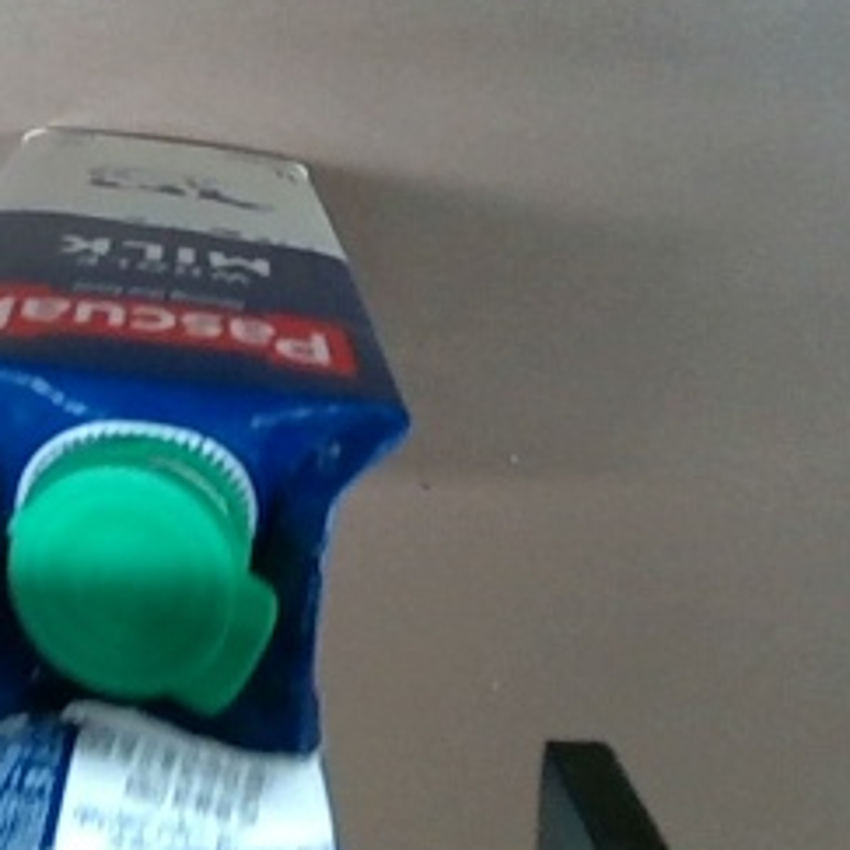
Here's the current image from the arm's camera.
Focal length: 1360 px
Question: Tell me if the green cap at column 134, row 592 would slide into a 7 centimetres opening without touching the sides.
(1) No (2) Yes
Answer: 2

